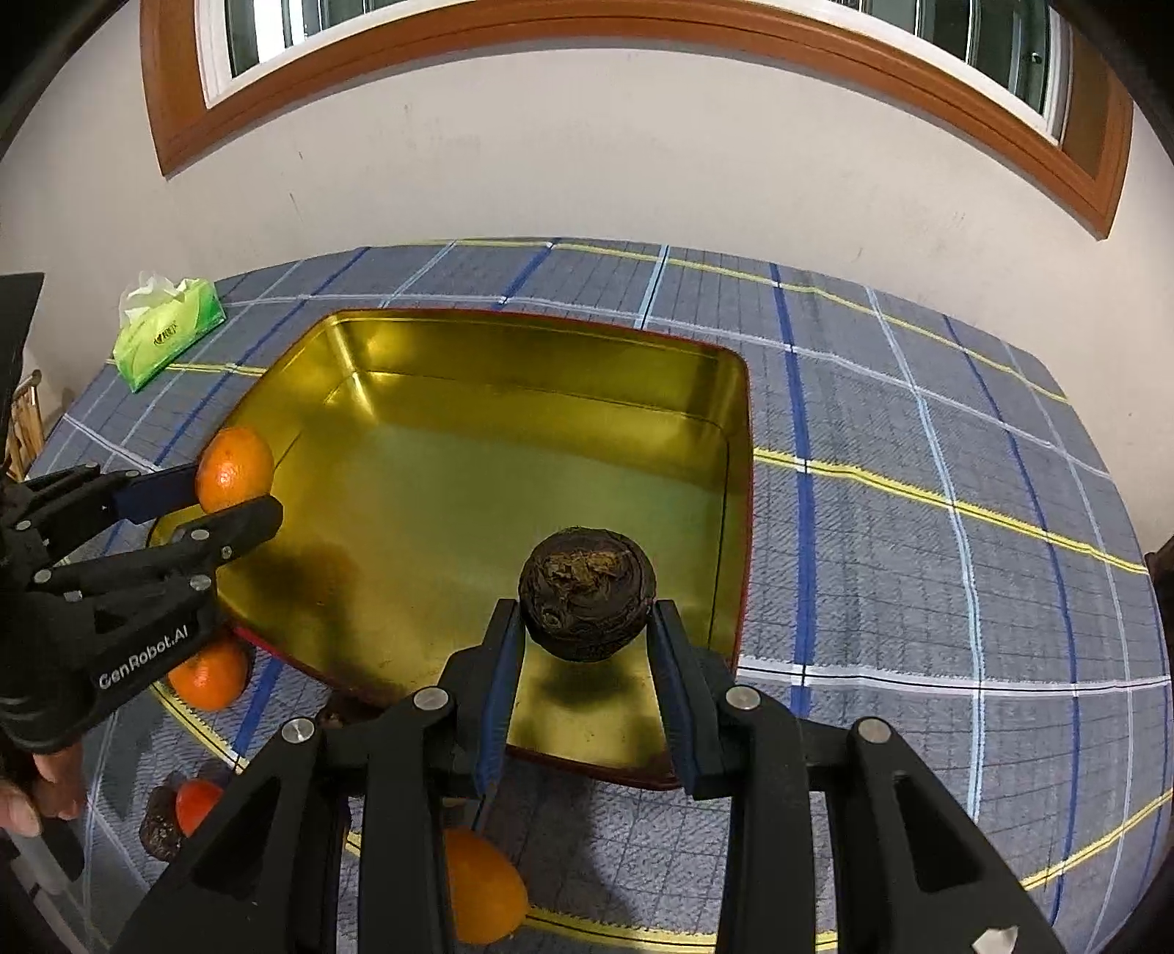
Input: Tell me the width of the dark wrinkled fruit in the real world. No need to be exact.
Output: 35 mm
